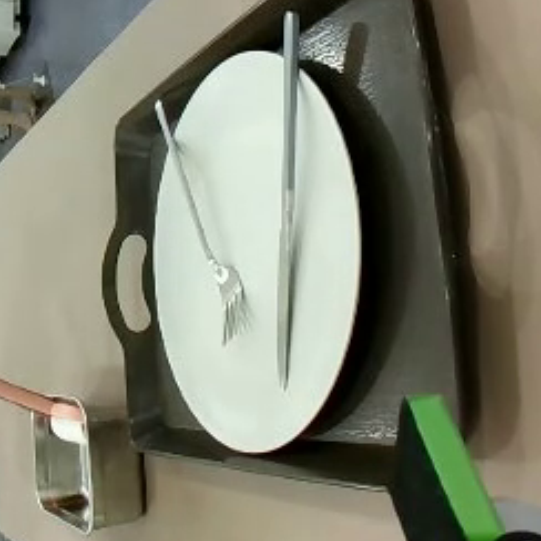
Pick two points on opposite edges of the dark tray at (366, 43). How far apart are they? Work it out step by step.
True span ≈ 29.0 cm
Opposite edges: (253, 10), (301, 478)
Apparent span = √((301 - 253)² + (478 - 10)²) = 470 px
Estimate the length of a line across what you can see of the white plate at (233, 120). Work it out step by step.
True span ≈ 25.3 cm
Opposite edges: (257, 54), (257, 451)
Apparent span = 451 - 54 = 397 px
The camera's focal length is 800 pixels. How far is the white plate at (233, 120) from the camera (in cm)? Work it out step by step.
Distance from the camera = focal length × true span / apparent span = 800 × 25.3 / 397 = 51.0 cm
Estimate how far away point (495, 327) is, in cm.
35.1
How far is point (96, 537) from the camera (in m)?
0.810
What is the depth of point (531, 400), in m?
0.328
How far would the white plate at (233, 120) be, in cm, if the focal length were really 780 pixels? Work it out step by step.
Distance from the camera = focal length × true span / apparent span = 780 × 25.3 / 397 = 49.7 cm
